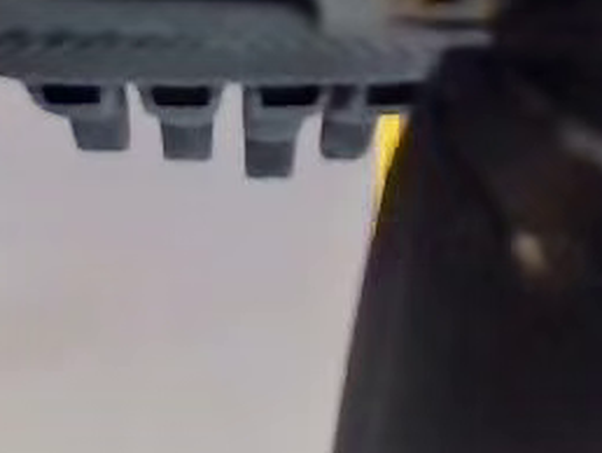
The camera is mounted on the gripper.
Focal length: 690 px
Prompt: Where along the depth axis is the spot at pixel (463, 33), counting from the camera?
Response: 6.2 cm

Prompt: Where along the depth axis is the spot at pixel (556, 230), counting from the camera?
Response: 5.1 cm

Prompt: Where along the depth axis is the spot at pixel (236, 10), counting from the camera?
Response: 6.0 cm

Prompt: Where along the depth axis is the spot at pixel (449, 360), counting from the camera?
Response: 5.6 cm

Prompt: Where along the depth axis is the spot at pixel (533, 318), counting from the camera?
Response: 5.2 cm

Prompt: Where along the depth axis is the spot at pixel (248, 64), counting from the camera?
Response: 7.1 cm

